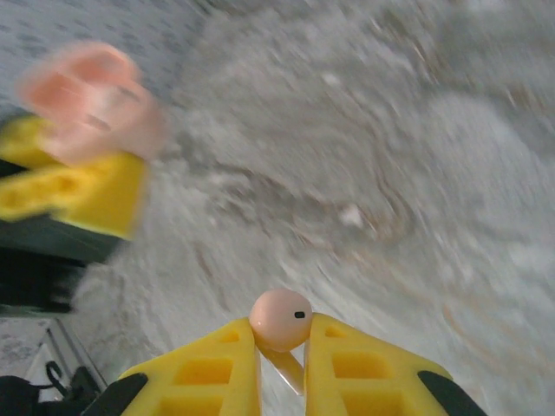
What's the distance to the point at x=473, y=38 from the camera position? 28.9 centimetres.
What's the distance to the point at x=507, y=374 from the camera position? 19.2 centimetres.
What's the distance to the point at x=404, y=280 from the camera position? 25.0 centimetres.
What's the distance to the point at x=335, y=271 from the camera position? 29.1 centimetres.
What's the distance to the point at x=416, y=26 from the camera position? 33.7 centimetres.
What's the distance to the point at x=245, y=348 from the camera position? 7.3 centimetres.
